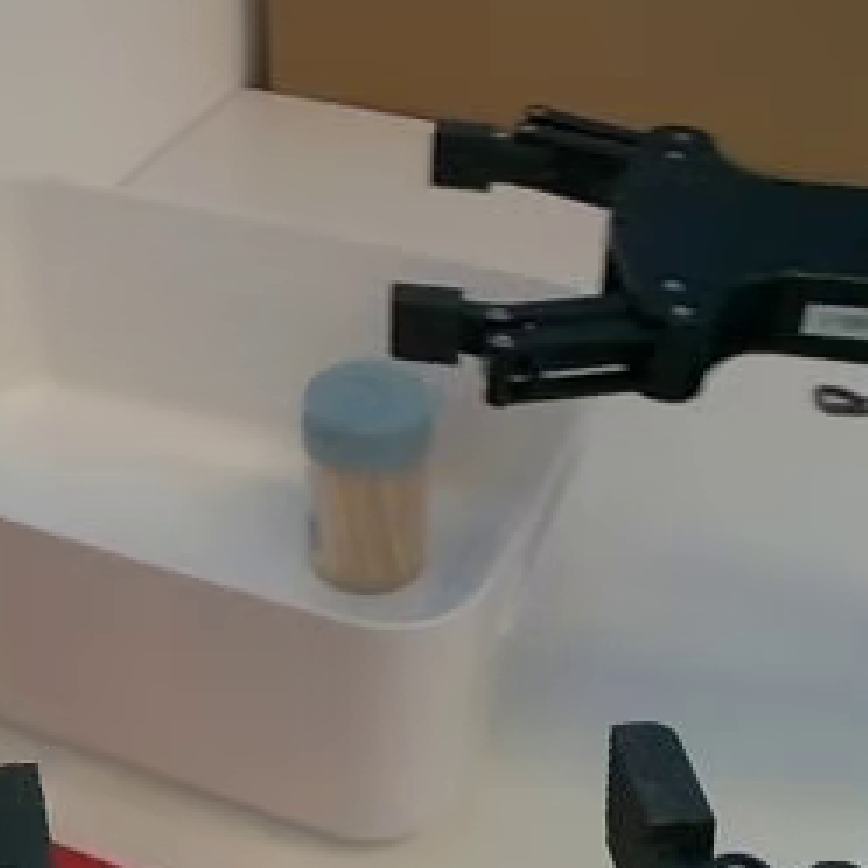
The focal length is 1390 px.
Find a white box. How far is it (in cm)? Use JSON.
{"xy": [96, 565], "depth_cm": 41.1}
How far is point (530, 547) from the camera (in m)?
0.446
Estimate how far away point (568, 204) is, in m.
0.795
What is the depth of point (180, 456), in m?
0.616
